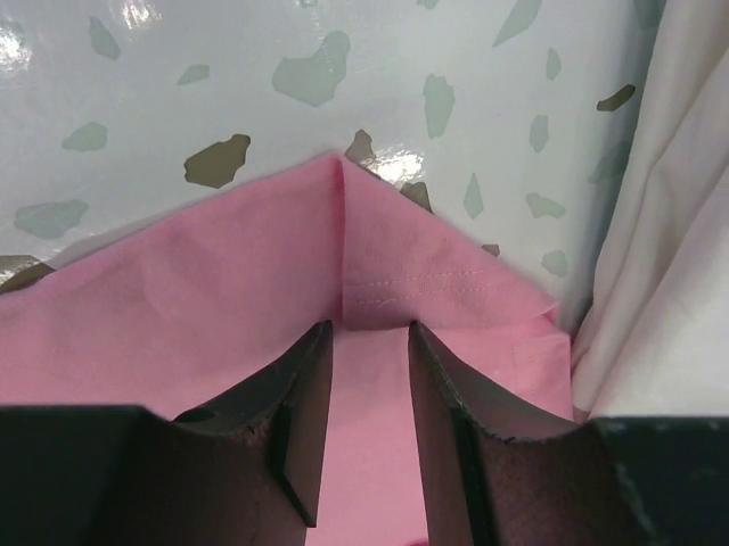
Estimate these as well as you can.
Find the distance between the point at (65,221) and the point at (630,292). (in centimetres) 17.2 centimetres
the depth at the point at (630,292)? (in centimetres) 15.0 centimetres
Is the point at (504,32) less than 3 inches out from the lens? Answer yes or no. no
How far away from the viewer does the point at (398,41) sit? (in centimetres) 11.7 centimetres
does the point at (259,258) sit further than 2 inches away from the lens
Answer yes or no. yes
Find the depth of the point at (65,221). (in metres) 0.115 metres
